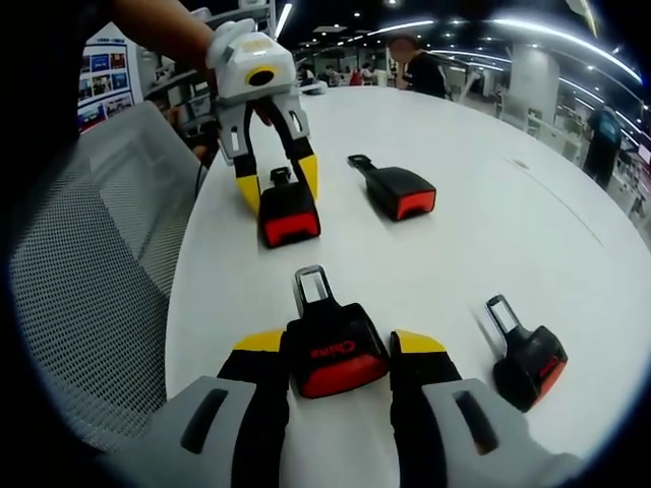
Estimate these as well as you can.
please estimate depth for the point at 288,188
[mm] A rough figure will do. Return JSON. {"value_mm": 208}
Please report the distance between the lens and the point at 210,307. [mm] A rough figure will do. Return JSON. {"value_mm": 147}
Looking at this photo, what's the depth of the point at 223,84, in mm? A rough figure will do. Return JSON. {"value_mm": 127}
